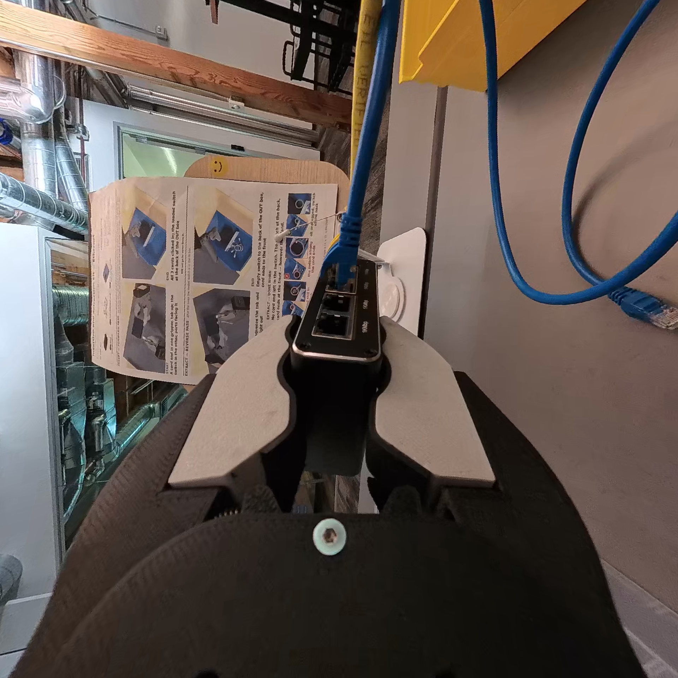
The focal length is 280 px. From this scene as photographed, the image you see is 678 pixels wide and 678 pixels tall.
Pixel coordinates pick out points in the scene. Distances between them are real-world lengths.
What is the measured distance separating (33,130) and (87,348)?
228.7 cm

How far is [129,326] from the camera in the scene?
0.419 meters

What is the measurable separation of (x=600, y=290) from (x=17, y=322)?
3.151 meters

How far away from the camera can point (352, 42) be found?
152.3 centimetres

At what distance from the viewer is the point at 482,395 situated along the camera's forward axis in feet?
0.277

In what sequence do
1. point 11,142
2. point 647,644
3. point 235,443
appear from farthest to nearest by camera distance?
point 11,142, point 647,644, point 235,443

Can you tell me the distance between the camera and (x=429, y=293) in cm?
41.2

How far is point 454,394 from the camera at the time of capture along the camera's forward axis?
0.277 ft

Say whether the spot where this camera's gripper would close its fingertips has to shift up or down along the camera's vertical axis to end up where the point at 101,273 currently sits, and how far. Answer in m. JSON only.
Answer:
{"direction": "up", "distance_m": 0.096}

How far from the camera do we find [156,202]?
388 mm

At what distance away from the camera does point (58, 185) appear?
2.670 metres

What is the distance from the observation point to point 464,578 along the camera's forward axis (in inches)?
1.78

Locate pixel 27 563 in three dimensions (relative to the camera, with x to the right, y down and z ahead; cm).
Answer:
(-247.3, 177.8, 225.7)

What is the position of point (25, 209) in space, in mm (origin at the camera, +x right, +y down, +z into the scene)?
(-2394, -987, 2170)

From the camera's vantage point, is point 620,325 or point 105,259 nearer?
point 620,325

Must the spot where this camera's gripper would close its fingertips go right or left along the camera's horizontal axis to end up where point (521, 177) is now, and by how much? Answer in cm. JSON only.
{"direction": "right", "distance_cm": 17.9}

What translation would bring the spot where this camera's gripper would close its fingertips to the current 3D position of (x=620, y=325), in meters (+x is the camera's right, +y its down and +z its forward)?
(0.200, -0.001, 0.057)

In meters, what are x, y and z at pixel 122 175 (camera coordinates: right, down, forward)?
(-2.475, -1.863, 3.244)

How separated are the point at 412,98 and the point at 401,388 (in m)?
0.574

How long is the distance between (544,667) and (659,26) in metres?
0.343

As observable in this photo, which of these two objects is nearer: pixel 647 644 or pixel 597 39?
pixel 647 644

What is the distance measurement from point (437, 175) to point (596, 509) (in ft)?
1.341

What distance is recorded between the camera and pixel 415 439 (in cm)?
7.1

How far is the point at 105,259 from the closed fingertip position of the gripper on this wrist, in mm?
486

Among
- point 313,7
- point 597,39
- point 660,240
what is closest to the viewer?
point 660,240

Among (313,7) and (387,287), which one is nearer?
(387,287)

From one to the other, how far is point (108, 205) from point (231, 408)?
0.518m
